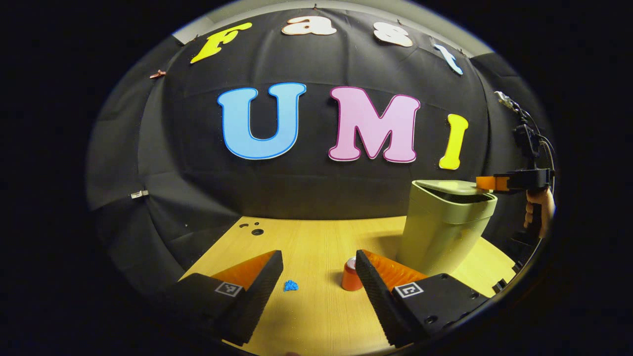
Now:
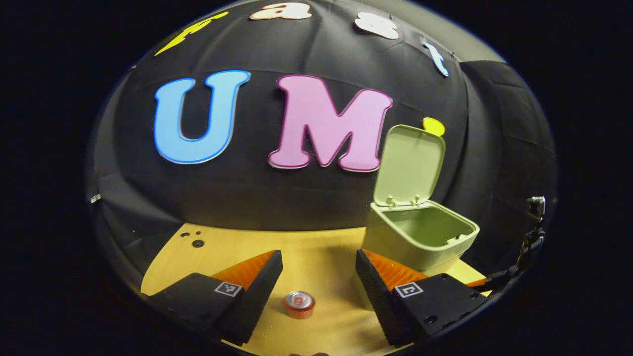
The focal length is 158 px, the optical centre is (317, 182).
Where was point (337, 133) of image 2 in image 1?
[380, 131]
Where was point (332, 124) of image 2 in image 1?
[375, 124]
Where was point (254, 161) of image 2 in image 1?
[315, 156]
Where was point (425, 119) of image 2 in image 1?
[449, 116]
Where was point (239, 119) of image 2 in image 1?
[301, 123]
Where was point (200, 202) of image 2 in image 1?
[263, 193]
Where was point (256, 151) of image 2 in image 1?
[316, 147]
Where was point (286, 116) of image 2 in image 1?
[340, 119]
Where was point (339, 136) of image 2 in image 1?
[381, 134]
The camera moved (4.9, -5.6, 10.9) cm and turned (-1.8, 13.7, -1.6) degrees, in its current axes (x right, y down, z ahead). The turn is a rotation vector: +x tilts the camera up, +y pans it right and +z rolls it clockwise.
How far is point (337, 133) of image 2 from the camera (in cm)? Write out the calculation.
In image 1: (380, 131)
Lens distortion: too large to triangulate
Depth by eye ≈ 44.8 cm
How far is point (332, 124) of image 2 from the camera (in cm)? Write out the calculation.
In image 1: (375, 124)
Lens distortion: too large to triangulate
Depth by eye ≈ 43.5 cm
